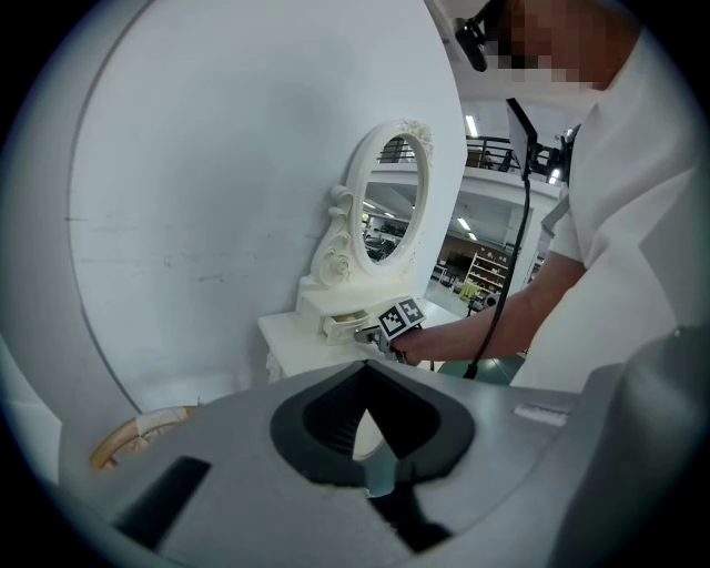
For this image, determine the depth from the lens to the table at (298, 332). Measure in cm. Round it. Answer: 48 cm.
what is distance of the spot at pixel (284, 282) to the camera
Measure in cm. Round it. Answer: It's roughly 52 cm from the lens.
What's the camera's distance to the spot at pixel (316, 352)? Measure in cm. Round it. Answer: The spot at pixel (316, 352) sits about 43 cm away.
